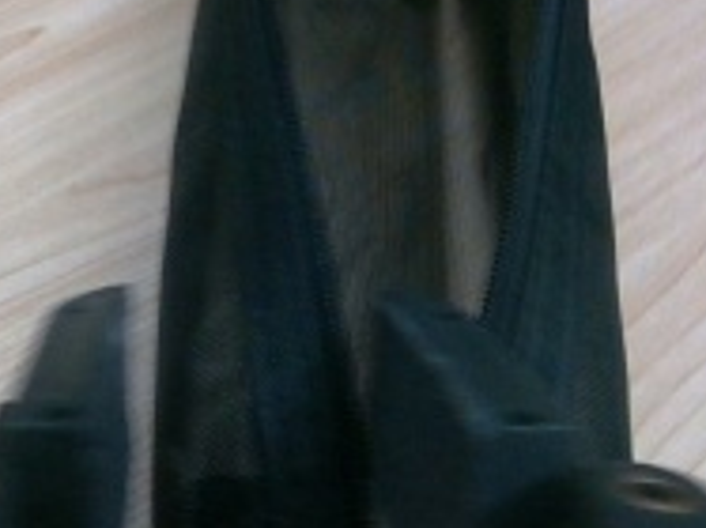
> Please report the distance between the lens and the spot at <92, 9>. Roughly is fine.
around 9 inches
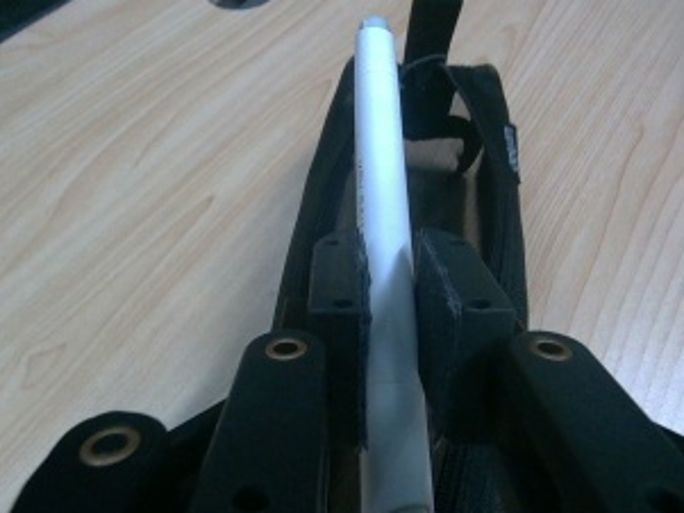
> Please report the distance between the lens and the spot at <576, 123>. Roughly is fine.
around 10 inches
